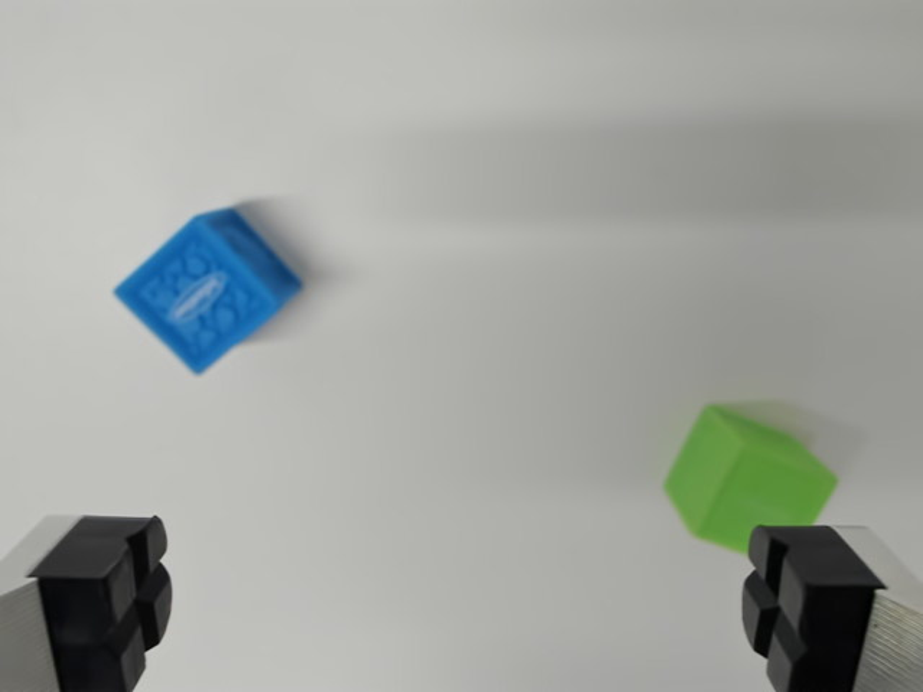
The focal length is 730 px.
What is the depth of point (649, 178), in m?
0.372
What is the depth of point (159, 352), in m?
0.393
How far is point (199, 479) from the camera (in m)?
0.414
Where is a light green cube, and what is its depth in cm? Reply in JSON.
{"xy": [742, 475], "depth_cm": 36.0}
